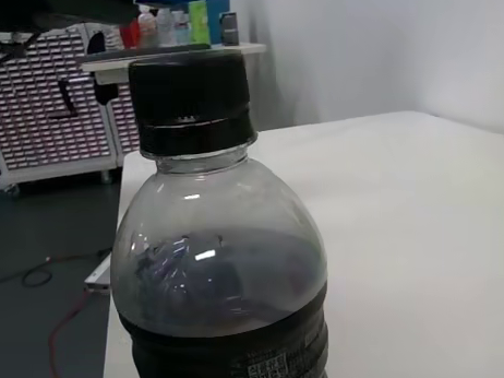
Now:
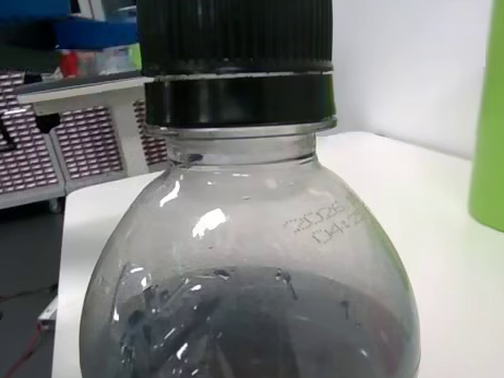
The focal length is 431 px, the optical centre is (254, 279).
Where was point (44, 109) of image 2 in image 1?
[105, 78]
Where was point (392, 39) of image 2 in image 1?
[456, 16]
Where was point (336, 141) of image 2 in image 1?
[389, 119]
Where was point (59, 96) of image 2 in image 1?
[120, 66]
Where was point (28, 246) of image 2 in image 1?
[79, 214]
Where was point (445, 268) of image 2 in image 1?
[487, 236]
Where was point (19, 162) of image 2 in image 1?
[75, 132]
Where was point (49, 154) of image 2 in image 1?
[104, 127]
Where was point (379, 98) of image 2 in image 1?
[436, 78]
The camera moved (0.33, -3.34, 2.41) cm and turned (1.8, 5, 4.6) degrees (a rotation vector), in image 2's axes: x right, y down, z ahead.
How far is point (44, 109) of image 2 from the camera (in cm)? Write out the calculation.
In image 1: (105, 78)
Lens distortion: small
With the camera's turn undone = (105, 78) rotated by (-1.8, -5, -4.6) degrees = (48, 102)
Disparity in y = 102 - 109 = -7 px, too small to triangulate
Estimated depth ≈ 138.1 cm
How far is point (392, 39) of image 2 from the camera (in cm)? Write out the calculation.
In image 1: (456, 16)
Lens distortion: too large to triangulate
Estimated depth ≈ 75.7 cm
